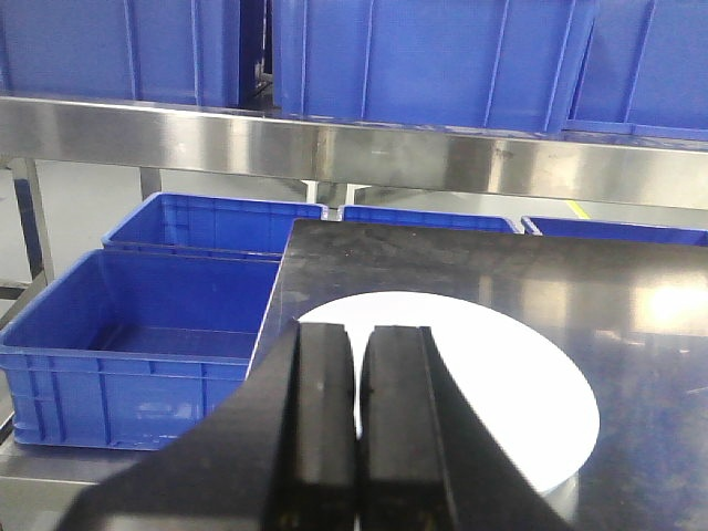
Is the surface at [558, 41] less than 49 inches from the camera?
yes

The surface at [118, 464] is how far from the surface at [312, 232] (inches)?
18.7

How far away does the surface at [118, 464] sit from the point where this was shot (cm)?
77.0

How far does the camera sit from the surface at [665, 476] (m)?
0.280

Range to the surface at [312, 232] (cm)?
55.2

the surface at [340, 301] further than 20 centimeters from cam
yes

